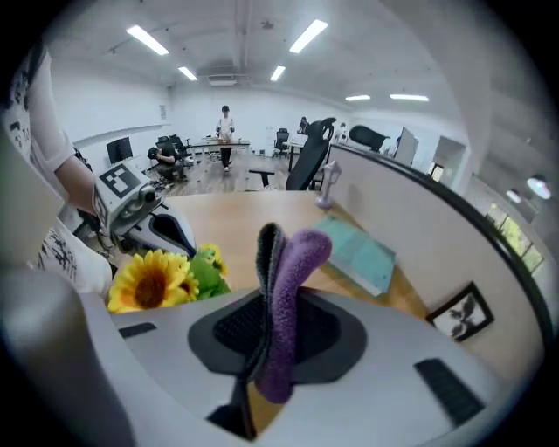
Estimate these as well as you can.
dist pixel (223, 125) to the cloth seen at (295, 261) (millimetres)?
They're about 3673 mm apart.

Please identify which of the cloth seen at (295, 261) and pixel (223, 125) is nearest the camera.
It's the cloth seen at (295, 261).

I need the actual distance from pixel (216, 178) to pixel (320, 145), not the on-screen one. [millimetres]
Around 2765 mm, point to point.

the depth at pixel (216, 178) (millimetres)?
Around 2812 mm.

How far away from the viewer does pixel (272, 244) sit (millimetres)?
It's about 103 mm away.

